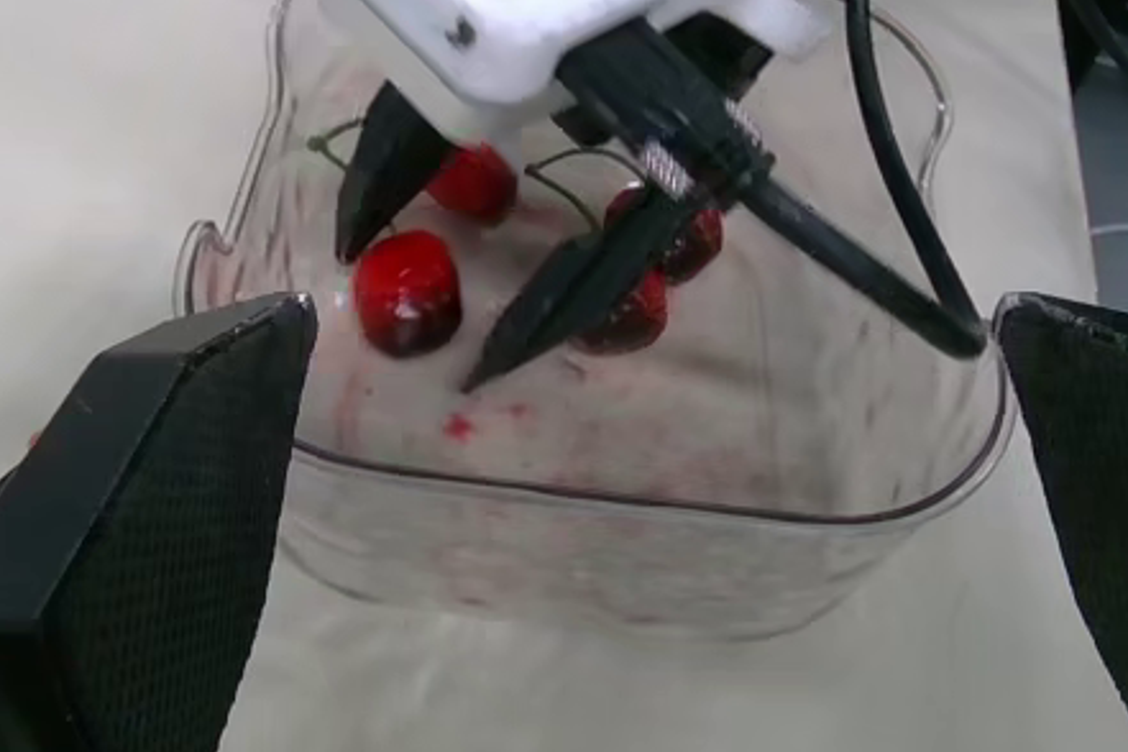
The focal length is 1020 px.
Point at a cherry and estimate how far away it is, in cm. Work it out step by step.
Pixel: (405, 282)
Edge pixels: (393, 237), (422, 351)
Apparent size = √((422 - 393)² + (351 - 237)²) = 118 px
Real size ≈ 2.9 cm
Distance = focal length × real size / apparent size = 1020 × 2.9 / 118 = 25.1 cm
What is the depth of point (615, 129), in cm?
14.6
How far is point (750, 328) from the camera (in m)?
0.273
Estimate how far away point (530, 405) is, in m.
0.249
